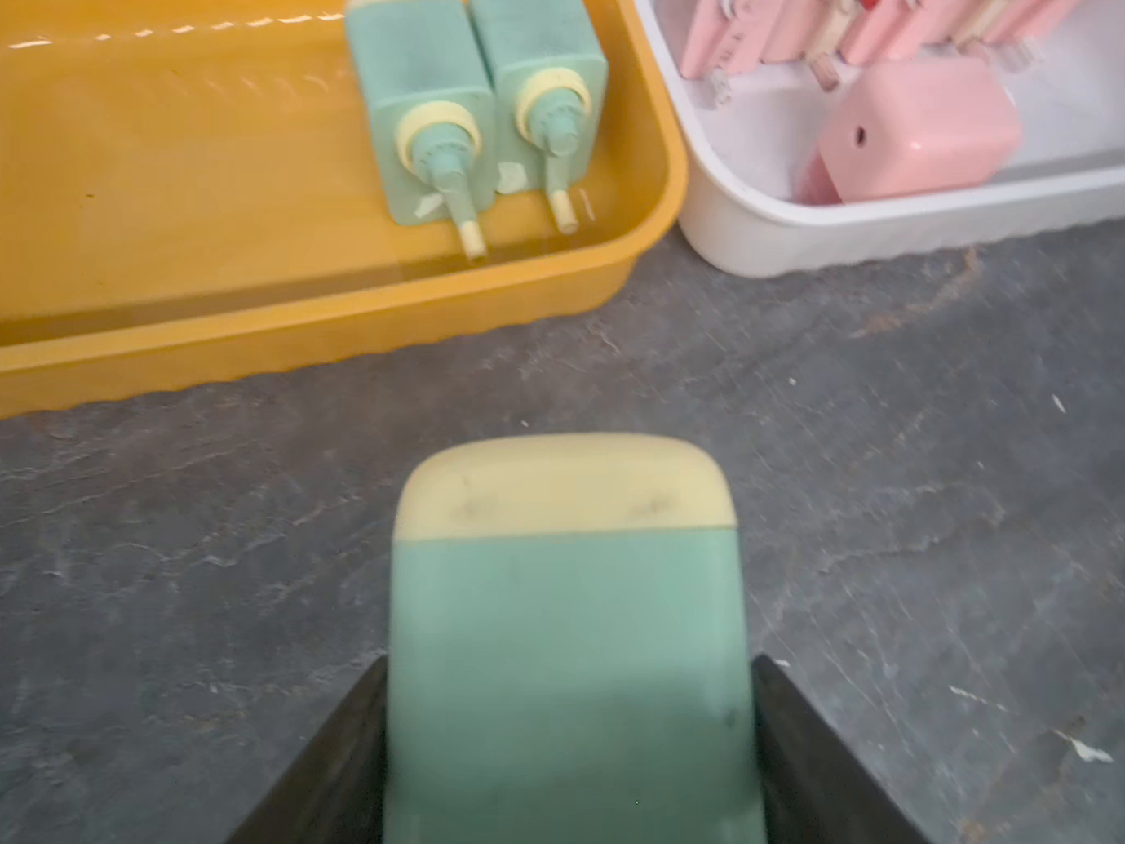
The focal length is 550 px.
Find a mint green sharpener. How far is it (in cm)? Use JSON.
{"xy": [546, 59], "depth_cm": 23.5}
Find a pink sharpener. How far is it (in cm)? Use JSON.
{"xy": [921, 131], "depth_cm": 24.1}
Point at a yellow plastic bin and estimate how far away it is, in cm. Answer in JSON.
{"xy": [89, 206], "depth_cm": 27.7}
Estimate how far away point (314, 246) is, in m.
0.28
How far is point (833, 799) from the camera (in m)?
0.06
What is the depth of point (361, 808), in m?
0.07
